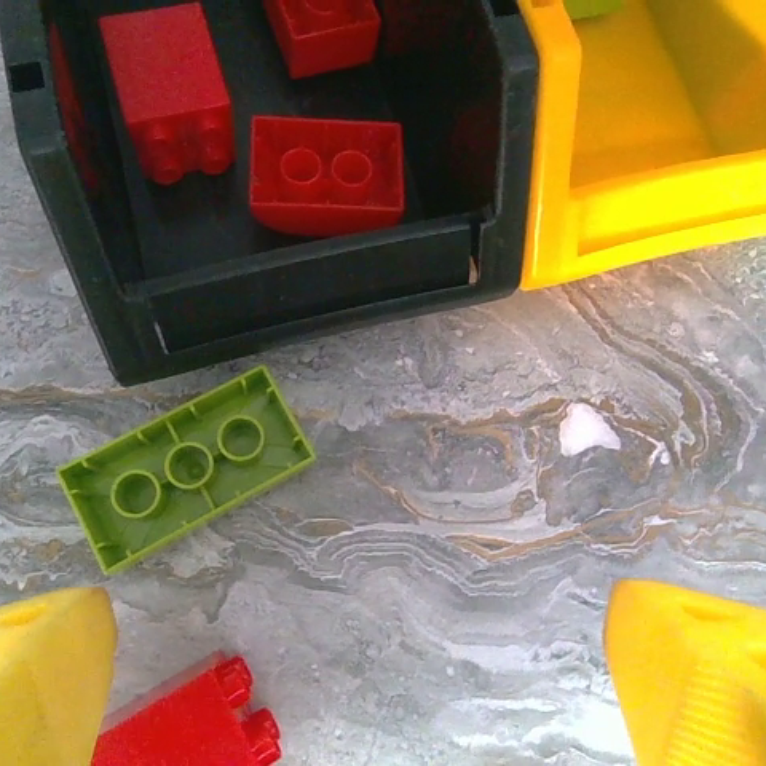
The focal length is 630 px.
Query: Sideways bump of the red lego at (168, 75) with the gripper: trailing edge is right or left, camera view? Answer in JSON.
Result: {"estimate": "right"}
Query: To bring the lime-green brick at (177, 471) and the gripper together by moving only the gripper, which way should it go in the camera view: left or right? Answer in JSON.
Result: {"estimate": "left"}
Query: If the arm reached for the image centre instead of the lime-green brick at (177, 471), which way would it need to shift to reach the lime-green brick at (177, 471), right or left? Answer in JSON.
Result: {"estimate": "left"}
